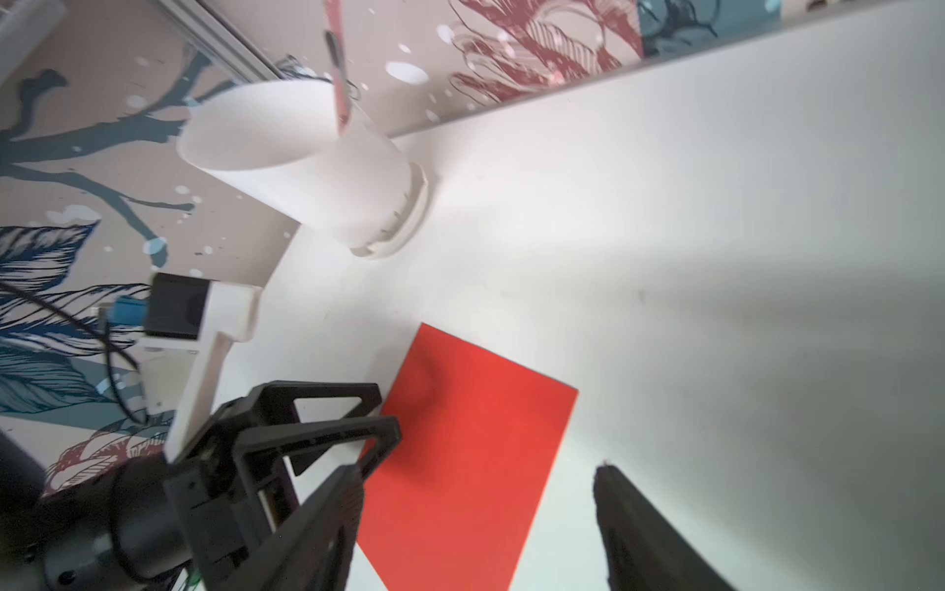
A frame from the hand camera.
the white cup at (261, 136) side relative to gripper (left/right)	Left.
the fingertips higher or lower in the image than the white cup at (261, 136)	Lower.
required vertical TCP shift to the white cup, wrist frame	0.070 meters up.
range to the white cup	0.316 meters.
